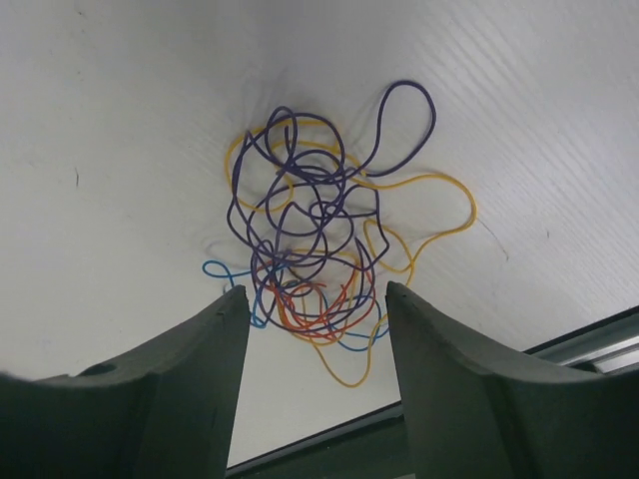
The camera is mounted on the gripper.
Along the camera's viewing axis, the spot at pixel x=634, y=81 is 194 millimeters out.
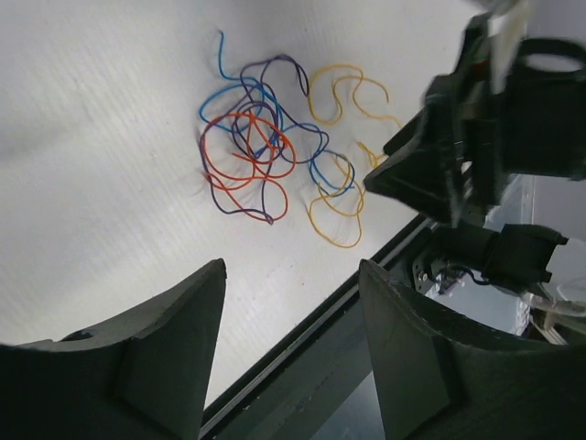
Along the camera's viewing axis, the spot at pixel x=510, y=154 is 198 millimeters out.
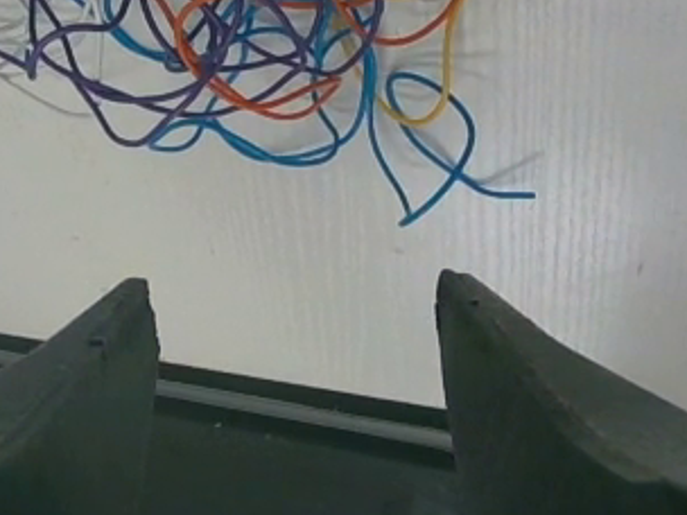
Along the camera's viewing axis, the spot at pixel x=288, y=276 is 337 millimeters out.
